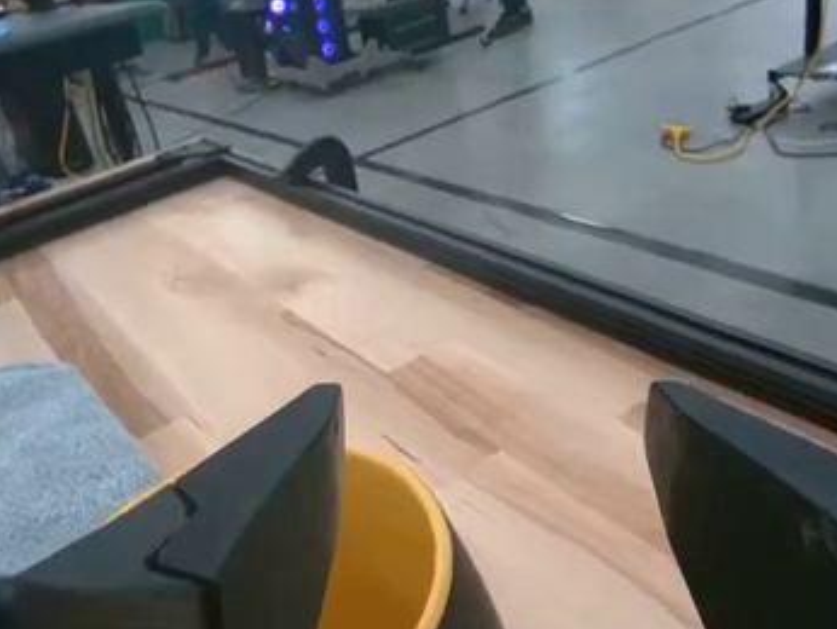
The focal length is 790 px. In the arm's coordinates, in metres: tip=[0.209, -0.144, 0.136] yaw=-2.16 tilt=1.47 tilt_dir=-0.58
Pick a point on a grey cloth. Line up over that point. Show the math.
Grey cloth: at (1, 475)
Going straight down, the gripper lands: below the picture
Error right in the picture ≈ -0.222 m
Error up in the picture ≈ 0.187 m
Picture right, in the arm's axes = (cos(yaw), sin(yaw)) = (cos(-2.16), sin(-2.16)) = (-0.556, -0.831)
Picture up, in the arm's axes = (-sin(yaw), cos(yaw)) = (0.831, -0.556)
Move = error right × picture right + error up × picture up = -0.222 × (-0.556, -0.831) + 0.187 × (0.831, -0.556) = (0.279, 0.081) m
Goal = tip + move = (0.209, -0.144) + (0.279, 0.081) = (0.488, -0.063) m
Distance to move = √(0.279² + 0.081²) = 0.291 m
Lined up before moving (within 0.02 m)? 0.291 ≥ 0.02, so no
